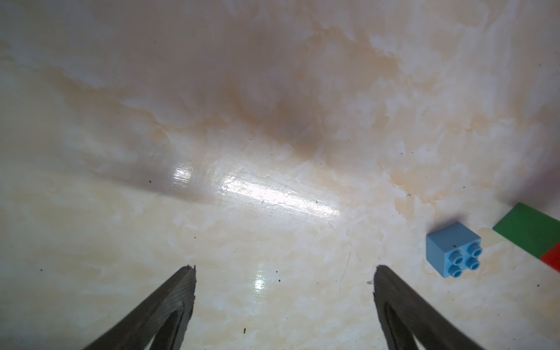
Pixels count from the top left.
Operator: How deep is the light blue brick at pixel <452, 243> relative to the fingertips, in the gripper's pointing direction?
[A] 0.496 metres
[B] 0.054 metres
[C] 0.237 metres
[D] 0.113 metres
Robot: [B]
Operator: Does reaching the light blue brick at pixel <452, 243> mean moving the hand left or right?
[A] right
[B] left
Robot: [A]
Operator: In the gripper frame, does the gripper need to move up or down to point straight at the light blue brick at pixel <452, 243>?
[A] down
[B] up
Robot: [A]
